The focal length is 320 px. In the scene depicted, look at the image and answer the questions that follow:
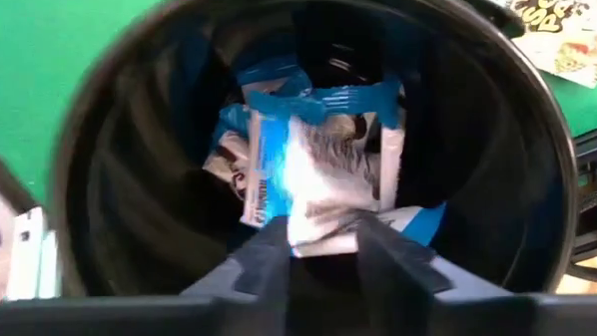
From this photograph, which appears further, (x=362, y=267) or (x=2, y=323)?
(x=362, y=267)

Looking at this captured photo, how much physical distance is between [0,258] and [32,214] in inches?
2.09

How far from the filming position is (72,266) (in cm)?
9.2

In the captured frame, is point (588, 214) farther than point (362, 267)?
Yes

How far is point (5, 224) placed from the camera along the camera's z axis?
0.741 feet

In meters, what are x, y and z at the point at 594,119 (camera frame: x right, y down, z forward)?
(0.173, -0.029, 0.189)

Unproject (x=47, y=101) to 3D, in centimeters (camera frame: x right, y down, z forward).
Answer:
(-15.2, -4.0, 19.4)

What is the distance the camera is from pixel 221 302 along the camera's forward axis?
35mm

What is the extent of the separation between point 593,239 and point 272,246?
22.9cm

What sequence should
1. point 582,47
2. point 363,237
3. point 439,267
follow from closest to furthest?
point 439,267 < point 363,237 < point 582,47

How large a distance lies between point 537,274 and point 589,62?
14.6 cm

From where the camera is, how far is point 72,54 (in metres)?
0.184

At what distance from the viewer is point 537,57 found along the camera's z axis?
17.3 cm

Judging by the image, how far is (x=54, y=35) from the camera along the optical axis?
18.1cm

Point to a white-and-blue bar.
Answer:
(314, 182)

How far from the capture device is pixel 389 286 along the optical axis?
0.075 metres

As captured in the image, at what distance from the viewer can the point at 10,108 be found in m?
0.196
